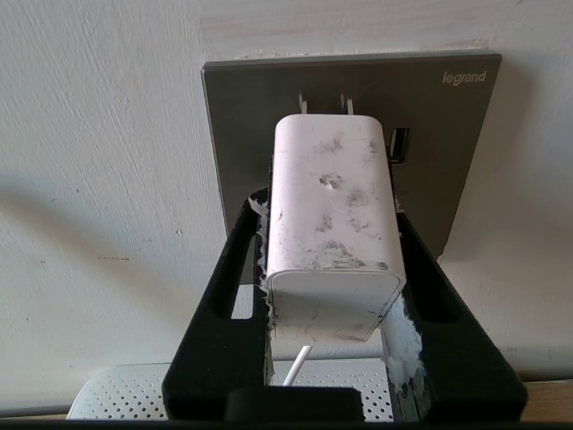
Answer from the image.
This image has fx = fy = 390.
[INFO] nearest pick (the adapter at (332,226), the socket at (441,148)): the adapter
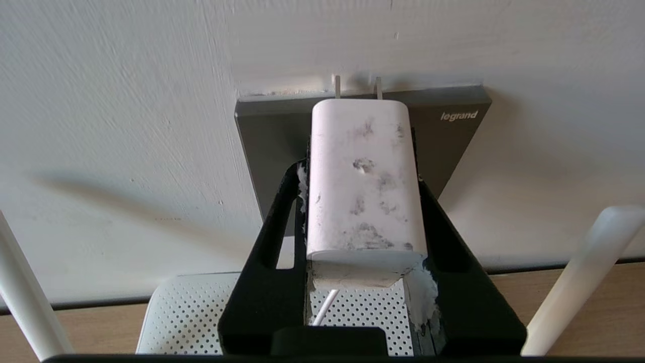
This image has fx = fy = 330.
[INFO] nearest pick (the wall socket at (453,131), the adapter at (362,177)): the adapter
